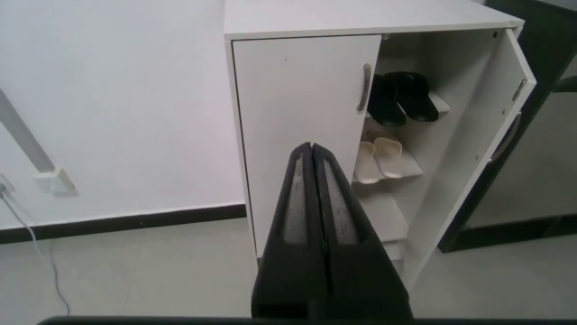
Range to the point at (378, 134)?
About 93.2 cm

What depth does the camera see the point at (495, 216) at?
About 94.3 cm

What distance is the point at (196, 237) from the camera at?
About 108.5 cm

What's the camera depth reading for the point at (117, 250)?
About 104.7 cm

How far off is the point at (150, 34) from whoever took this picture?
About 70.2 cm

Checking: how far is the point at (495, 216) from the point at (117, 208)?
About 126.7 cm

